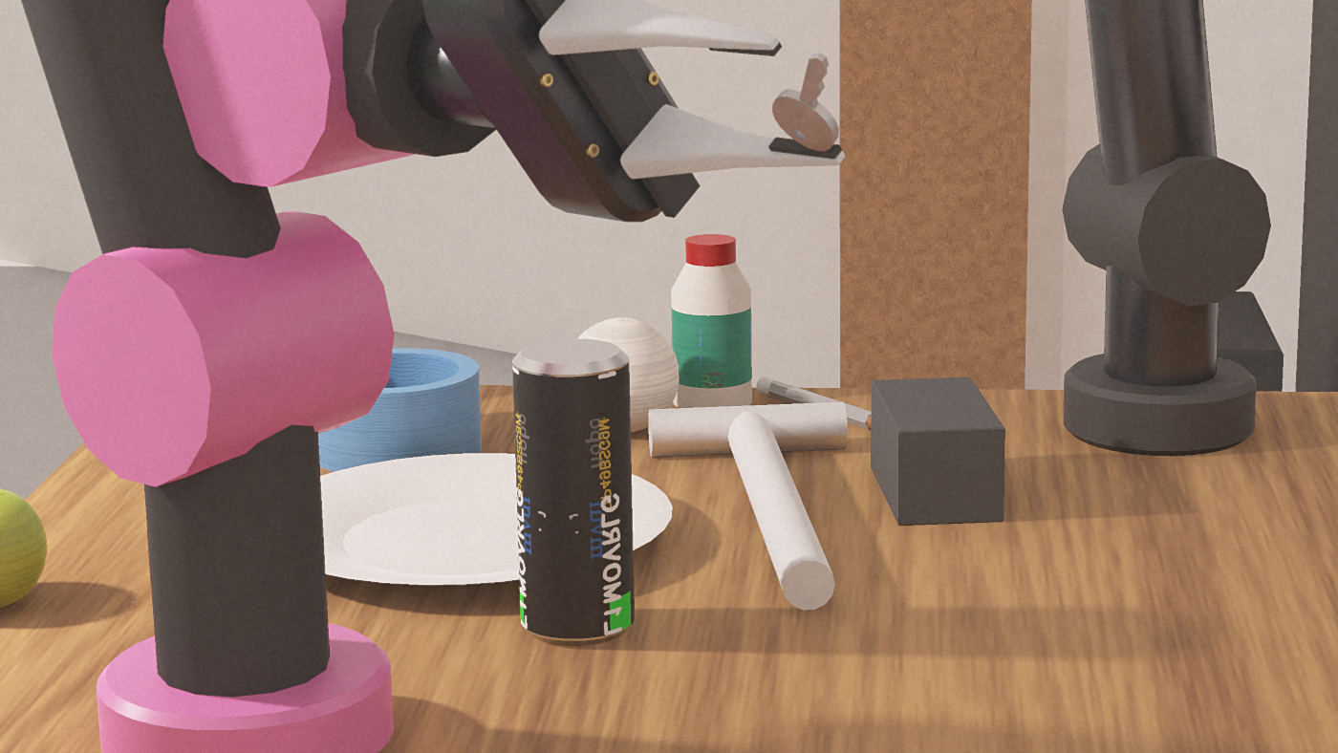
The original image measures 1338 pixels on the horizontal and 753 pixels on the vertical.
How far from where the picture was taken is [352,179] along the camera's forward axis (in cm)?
557.8

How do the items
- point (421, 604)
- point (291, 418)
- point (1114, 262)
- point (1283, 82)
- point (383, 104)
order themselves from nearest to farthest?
point (383, 104), point (291, 418), point (421, 604), point (1114, 262), point (1283, 82)

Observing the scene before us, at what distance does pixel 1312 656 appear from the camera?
4.021 ft

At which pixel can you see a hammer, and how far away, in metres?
(766, 475), 1.418 metres

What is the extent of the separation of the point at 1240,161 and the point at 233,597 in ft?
11.434

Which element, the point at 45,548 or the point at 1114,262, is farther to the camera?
the point at 1114,262

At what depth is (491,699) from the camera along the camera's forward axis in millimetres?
1192

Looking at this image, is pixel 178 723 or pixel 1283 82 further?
pixel 1283 82

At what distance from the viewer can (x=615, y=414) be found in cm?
123.0

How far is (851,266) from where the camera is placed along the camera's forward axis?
443.9 centimetres

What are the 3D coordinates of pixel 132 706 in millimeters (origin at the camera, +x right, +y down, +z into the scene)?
(-216, 133, 1100)

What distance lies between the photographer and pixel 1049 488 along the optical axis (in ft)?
4.822

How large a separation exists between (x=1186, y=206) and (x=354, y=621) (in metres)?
0.519

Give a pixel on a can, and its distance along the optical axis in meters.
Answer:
[573,490], 1.229 meters

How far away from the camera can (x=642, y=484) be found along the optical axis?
1.437 meters

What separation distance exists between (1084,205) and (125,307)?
66.2 centimetres

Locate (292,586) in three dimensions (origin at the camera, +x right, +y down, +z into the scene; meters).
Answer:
(-0.152, 0.085, 1.106)

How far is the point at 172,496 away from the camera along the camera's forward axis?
1.090 metres

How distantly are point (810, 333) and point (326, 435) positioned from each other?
3.477m
